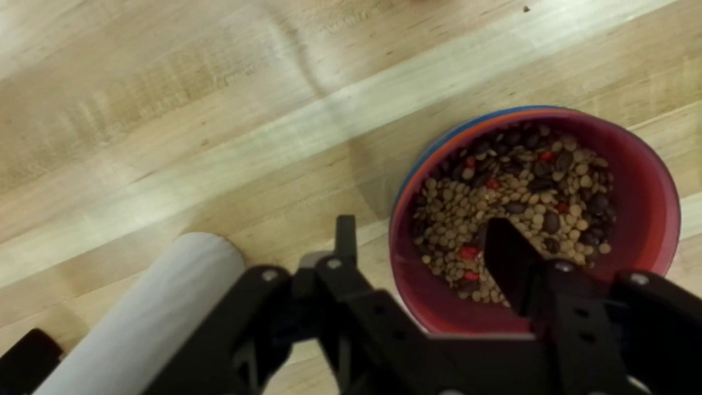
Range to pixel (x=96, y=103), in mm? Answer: Approximately 222 millimetres.
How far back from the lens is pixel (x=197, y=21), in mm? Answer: About 204 millimetres from the camera.
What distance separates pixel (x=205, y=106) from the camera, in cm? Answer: 22.0 centimetres from the camera.
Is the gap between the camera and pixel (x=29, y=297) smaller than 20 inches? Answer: yes
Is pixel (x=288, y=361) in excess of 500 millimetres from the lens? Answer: no
